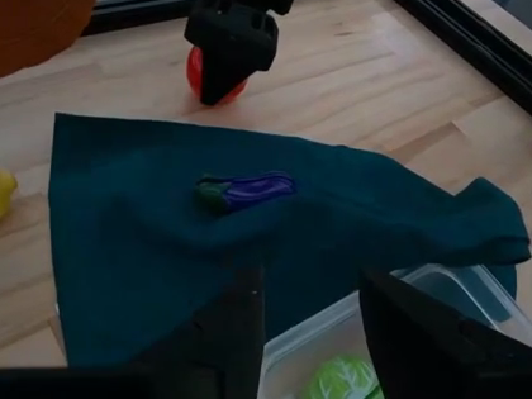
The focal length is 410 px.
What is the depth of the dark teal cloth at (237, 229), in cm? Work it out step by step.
Physical size ≈ 29.3 cm
Opposite edges: (52, 241), (518, 213)
Apparent size = √((518 - 52)² + (241 - 213)²) = 467 px
Depth = focal length × physical size / apparent size = 410 × 29.3 / 467 = 25.7 cm
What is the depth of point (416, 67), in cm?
48.9
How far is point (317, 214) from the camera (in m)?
0.258
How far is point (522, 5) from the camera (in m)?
2.668
